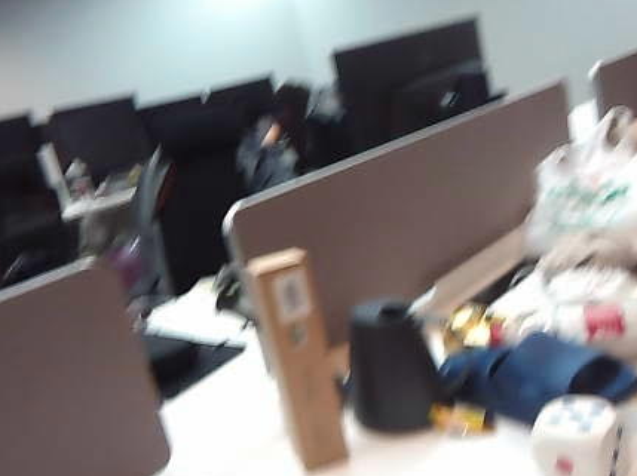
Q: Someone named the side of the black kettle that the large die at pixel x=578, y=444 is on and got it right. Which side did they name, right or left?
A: Right.
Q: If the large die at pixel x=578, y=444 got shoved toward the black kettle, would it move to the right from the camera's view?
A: No.
